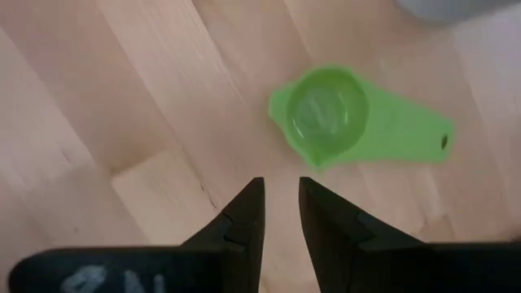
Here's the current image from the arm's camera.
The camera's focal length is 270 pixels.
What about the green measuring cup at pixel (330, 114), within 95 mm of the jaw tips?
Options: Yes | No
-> Yes
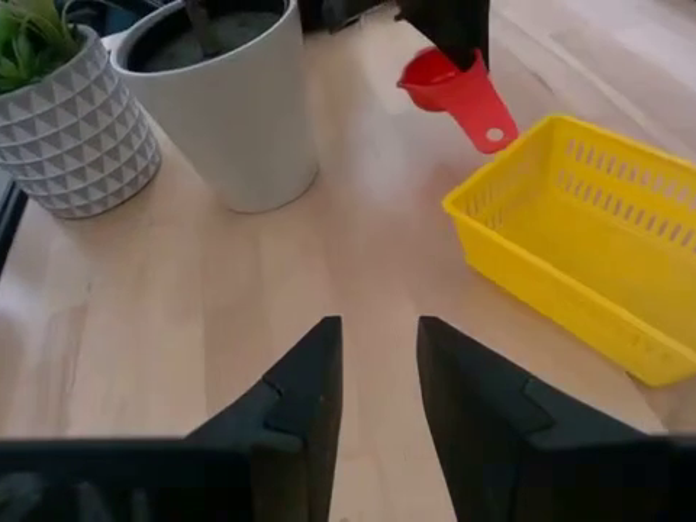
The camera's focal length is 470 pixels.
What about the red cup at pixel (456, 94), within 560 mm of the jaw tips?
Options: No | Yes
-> Yes
